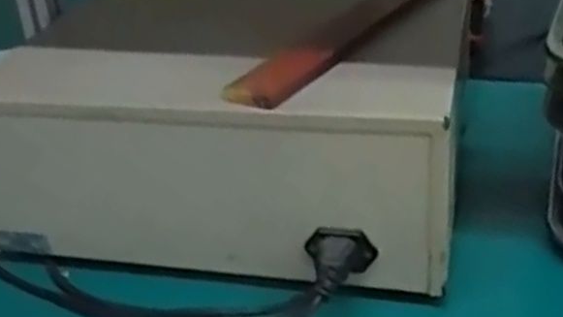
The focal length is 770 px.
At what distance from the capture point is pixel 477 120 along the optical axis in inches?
28.72

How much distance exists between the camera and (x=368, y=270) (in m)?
0.49

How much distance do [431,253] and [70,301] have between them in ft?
0.80

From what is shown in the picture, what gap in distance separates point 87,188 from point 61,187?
1.9 centimetres

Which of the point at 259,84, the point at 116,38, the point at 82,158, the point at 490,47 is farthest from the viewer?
the point at 490,47

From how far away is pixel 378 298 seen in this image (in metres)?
0.50

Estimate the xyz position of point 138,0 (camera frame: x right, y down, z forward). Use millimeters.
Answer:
(-119, -131, 635)

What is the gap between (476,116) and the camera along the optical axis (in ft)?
2.41

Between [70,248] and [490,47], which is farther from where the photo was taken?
[490,47]

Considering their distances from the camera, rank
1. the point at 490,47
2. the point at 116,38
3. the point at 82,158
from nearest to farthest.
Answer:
the point at 82,158, the point at 116,38, the point at 490,47

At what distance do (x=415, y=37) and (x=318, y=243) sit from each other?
0.564ft

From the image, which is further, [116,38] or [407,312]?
[116,38]

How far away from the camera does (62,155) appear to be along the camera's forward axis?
1.803ft

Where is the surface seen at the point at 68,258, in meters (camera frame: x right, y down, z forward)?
(-0.155, 0.073, 0.560)

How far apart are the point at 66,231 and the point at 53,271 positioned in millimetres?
32

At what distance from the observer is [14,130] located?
21.21 inches

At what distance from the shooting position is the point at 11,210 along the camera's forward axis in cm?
55.9

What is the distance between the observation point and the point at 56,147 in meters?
0.55

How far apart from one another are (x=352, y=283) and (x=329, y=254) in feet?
0.10

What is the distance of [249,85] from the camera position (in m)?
0.47

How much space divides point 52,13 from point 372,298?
0.37 meters

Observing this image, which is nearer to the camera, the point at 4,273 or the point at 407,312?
the point at 407,312

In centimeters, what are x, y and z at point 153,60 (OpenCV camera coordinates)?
(-9.7, -7.4, 58.1)
